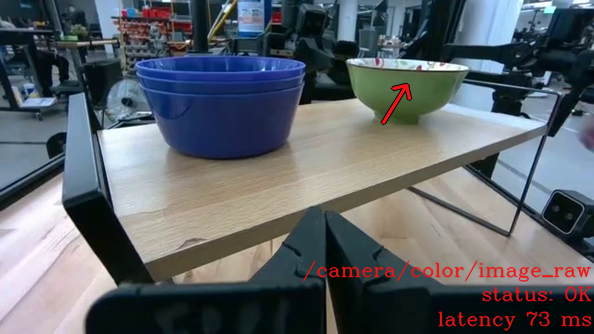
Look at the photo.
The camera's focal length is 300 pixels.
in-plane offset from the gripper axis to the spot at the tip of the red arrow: Right: 8.4 cm, then up: 3.5 cm.
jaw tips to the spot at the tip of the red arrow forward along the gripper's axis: 17.7 cm.
